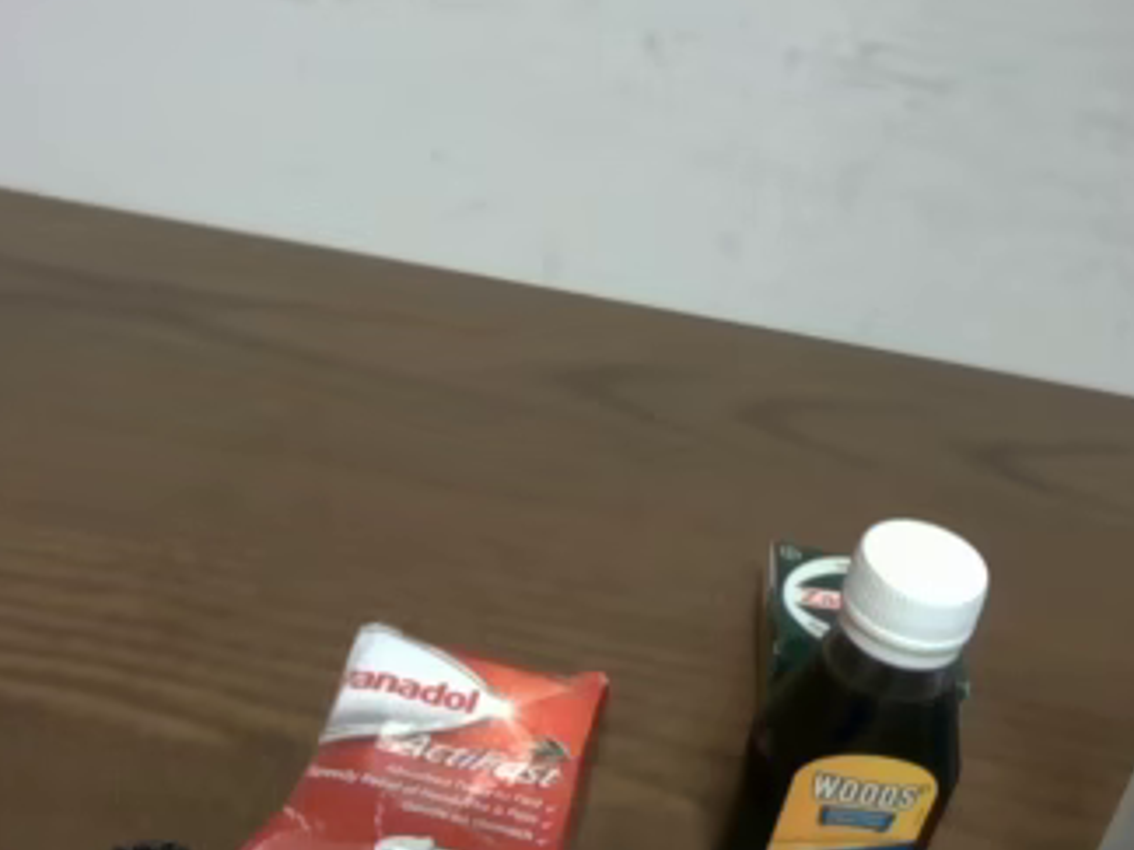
> Is the right half of the image free of the dark bottle at column 855, row 736?
(A) no (B) yes
A
> Moving sideways, through which edge could the dark bottle at column 855, row 736 leave the frame only after the longer trip: right or left?
(A) left (B) right
A
> From the viewpoint of someone looking out from the camera, is the white cap at column 915, row 582 on their right or left?
(A) right (B) left
A
> Trimming the image from the bottom edge upward, which of the dark bottle at column 855, row 736 or the white cap at column 915, row 582 stays visible longer?
(A) the dark bottle (B) the white cap
B
> When handing tools across in bottom-to-top image order, which of the dark bottle at column 855, row 736 or the white cap at column 915, row 582 passes over first?
(A) the white cap (B) the dark bottle
B
